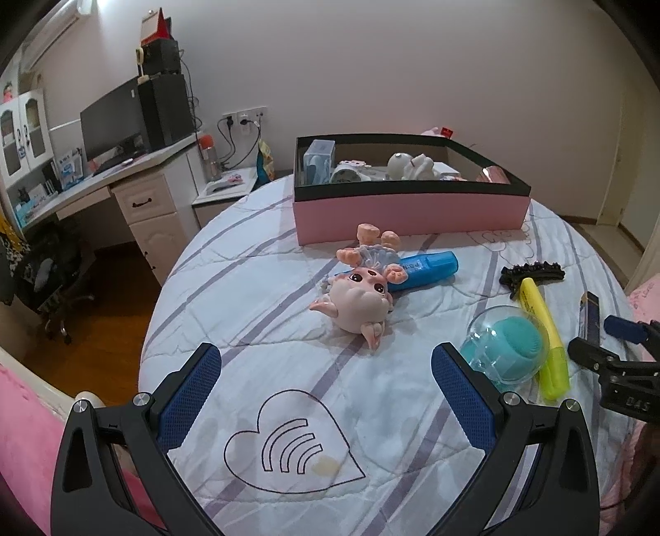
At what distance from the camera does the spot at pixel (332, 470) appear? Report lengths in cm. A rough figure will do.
About 9 centimeters
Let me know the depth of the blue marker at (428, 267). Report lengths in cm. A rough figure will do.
About 18 centimeters
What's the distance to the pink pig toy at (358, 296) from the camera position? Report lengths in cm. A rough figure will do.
About 15 centimeters
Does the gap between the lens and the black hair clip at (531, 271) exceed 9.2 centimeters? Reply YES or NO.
YES
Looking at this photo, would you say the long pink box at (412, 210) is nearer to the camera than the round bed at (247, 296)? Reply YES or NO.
NO
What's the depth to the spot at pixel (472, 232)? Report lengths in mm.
About 242 millimeters
